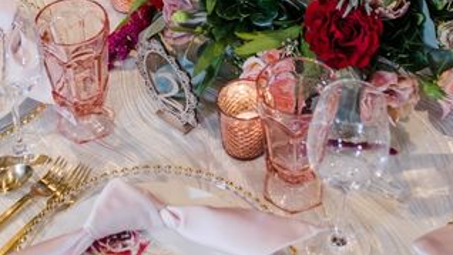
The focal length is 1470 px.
### Looking at this photo, what's the depth of the wine glass at [346, 153]? Say it as you would aloud.
One hundred fifty-seven centimetres.

### Looking at this photo, what's the depth of the blush pink napkin at [67, 248]? Say it as you would aloud.
One hundred fifty-seven centimetres.

### Looking at this photo, what's the depth of the spot at pixel [381, 231]? Say it as you would aloud.
One hundred sixty centimetres.

### Looking at this photo, what's the depth of the spot at pixel [34, 200]? Say it as you would aloud.
One hundred sixty-six centimetres.

